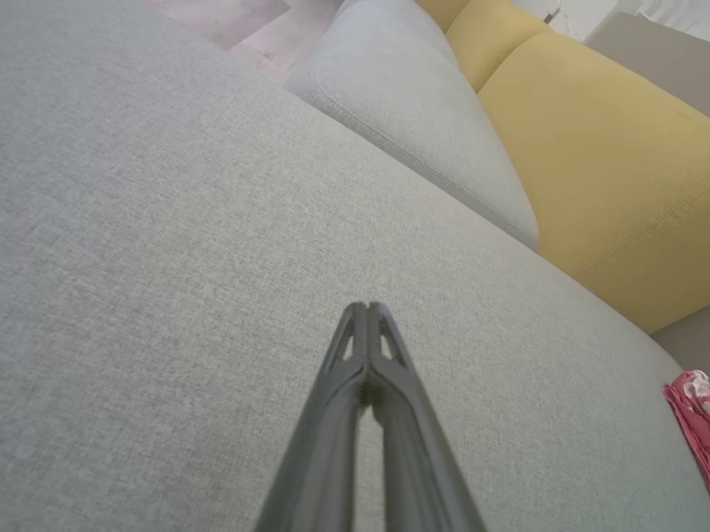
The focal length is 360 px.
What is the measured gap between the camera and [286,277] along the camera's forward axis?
0.694 ft

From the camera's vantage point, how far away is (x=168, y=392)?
0.479ft

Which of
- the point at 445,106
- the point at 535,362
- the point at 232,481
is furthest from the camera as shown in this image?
the point at 445,106

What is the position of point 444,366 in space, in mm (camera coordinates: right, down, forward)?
(59, 66, 235)

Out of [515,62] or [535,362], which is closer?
[535,362]

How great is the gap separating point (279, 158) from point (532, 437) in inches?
10.81

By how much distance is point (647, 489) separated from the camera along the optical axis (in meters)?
0.277

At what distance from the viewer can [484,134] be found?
86.1cm

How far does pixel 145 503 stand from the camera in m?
0.123

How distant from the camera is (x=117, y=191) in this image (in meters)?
0.190

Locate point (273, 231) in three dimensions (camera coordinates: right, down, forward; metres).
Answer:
(-0.051, -0.022, 0.230)

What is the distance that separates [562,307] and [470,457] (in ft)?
0.885

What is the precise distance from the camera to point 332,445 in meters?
0.060

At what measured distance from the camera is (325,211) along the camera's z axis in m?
0.271

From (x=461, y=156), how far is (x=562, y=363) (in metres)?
0.451

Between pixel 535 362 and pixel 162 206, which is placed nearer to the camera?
pixel 162 206

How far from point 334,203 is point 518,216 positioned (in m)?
0.524

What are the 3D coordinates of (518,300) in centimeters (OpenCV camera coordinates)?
(15.9, 3.3, 34.5)

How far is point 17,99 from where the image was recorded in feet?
0.643

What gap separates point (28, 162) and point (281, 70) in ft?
4.621

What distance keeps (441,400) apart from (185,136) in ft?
0.783

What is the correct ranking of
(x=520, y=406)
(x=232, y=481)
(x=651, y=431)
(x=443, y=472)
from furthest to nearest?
(x=651, y=431), (x=520, y=406), (x=232, y=481), (x=443, y=472)

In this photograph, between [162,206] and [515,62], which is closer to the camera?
[162,206]
